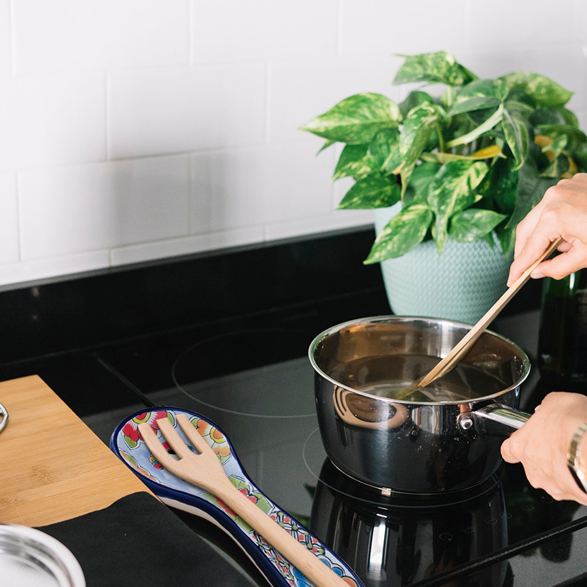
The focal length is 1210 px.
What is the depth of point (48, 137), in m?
1.149
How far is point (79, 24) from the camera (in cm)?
113.1
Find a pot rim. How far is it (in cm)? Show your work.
Position in the image: (406, 319)
Edge pixels: (311, 345), (529, 370)
Span in pixels = sqrt((529 - 311)**2 + (370 - 345)**2) = 219 px
True span ~ 18.1 cm
Distance = focal length * true span / span in pixels = 1210 * 18.1 / 219 = 100.0 cm
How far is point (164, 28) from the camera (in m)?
1.184
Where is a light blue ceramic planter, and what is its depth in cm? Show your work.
Position in the image: (443, 278)
Edge pixels: (381, 267), (505, 287)
Span in pixels = sqrt((505 - 381)**2 + (287 - 267)**2) = 126 px
True span ~ 12.3 cm
Distance = focal length * true span / span in pixels = 1210 * 12.3 / 126 = 118.1 cm
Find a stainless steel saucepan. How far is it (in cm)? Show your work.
Position in the image: (419, 419)
Edge pixels: (316, 388), (525, 419)
Span in pixels = sqrt((525 - 316)**2 + (419 - 388)**2) = 211 px
True span ~ 16.6 cm
Distance = focal length * true span / span in pixels = 1210 * 16.6 / 211 = 95.2 cm
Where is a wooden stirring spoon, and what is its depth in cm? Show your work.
Position in the image: (476, 328)
Edge pixels: (399, 399), (562, 238)
Span in pixels = sqrt((562 - 399)**2 + (399 - 238)**2) = 229 px
True span ~ 18.8 cm
Distance = focal length * true span / span in pixels = 1210 * 18.8 / 229 = 99.3 cm
